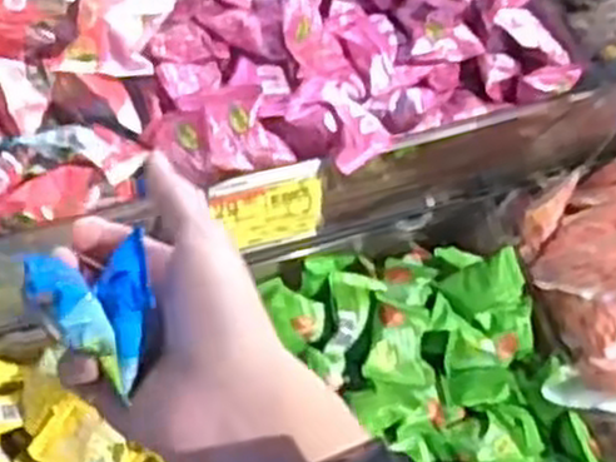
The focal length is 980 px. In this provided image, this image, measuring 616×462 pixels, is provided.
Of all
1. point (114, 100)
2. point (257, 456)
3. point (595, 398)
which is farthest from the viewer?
point (595, 398)

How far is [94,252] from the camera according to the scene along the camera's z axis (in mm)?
414

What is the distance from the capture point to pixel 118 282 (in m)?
0.377

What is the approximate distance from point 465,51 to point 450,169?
0.518ft

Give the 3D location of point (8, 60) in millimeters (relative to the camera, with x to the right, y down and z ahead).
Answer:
(-170, -97, 545)

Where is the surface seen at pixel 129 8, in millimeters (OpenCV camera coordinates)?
(-100, -125, 542)

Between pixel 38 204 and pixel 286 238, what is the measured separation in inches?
6.12

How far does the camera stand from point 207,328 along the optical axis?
37.4cm

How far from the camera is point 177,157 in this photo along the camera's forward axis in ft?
1.778

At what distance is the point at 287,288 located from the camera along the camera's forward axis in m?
0.744

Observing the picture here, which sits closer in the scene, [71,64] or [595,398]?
[71,64]

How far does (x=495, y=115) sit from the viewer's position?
0.627 metres

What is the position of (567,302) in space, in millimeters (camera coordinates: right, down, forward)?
(191, 52, 750)

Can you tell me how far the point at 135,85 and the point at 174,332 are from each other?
0.236 metres

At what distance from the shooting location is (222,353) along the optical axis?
369mm

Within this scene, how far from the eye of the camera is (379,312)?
72.8cm

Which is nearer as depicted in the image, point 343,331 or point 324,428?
point 324,428

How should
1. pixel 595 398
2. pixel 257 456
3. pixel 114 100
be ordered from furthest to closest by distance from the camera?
pixel 595 398
pixel 114 100
pixel 257 456

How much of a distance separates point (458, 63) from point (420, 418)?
9.71 inches

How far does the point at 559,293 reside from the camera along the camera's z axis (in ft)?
2.479

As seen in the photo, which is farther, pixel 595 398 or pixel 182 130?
pixel 595 398

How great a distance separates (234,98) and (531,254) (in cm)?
32.5

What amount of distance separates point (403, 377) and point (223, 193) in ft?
0.761
